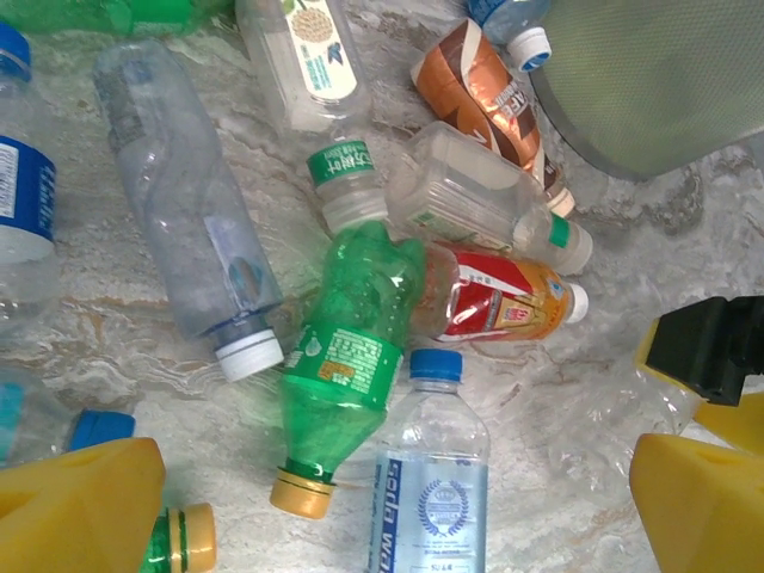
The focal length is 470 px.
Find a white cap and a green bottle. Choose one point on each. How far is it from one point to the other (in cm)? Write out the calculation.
White cap: at (256, 352), depth ≈ 23.7 cm
Green bottle: at (343, 364), depth ≈ 23.5 cm
Difference across the image ≈ 4.5 cm
Depth difference = 23.7 - 23.5 = 0.2 cm
Straight-line distance = √(difference across the image² + depth difference²) = √(4.5² + 0.2²) = 4.5 cm
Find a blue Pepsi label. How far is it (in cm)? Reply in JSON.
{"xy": [28, 172], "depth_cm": 20.8}
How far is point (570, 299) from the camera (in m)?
0.317
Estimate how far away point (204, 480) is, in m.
0.251
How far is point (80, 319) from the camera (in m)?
0.244
